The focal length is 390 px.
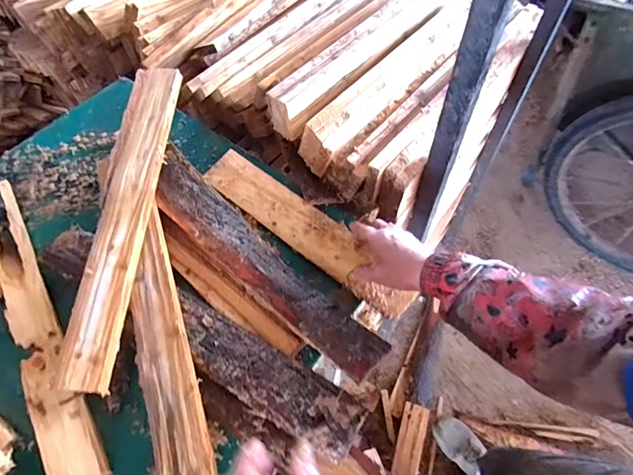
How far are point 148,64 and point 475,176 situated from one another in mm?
870

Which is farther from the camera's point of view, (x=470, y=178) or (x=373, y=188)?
(x=470, y=178)

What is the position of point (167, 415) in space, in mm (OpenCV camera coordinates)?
(-168, 201, 440)

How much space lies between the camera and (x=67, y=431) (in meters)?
0.451

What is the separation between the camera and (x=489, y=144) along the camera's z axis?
38.89 inches

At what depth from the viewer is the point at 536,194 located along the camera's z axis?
177.2cm

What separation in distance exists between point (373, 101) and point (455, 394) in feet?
3.553

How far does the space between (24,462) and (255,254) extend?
0.352m

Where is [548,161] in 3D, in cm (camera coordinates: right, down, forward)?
(92.8, -30.4, 156.6)

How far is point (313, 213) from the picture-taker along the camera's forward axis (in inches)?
23.77

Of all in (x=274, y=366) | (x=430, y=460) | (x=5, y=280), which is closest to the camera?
(x=274, y=366)

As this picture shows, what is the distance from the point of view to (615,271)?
5.044 ft

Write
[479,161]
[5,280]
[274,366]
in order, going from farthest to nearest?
[479,161] → [5,280] → [274,366]

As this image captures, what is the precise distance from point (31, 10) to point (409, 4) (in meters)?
1.048

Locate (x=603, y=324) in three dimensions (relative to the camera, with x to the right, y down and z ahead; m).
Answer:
(0.258, 0.078, 0.352)

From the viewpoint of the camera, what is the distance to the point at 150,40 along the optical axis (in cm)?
82.7

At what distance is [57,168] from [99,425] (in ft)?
1.497

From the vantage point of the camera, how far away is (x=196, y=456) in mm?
419

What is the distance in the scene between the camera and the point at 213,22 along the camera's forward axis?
0.870 metres

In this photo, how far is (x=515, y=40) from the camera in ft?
2.618

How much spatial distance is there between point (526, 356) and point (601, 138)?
137.2cm

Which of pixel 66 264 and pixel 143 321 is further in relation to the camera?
pixel 66 264

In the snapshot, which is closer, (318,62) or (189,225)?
(189,225)
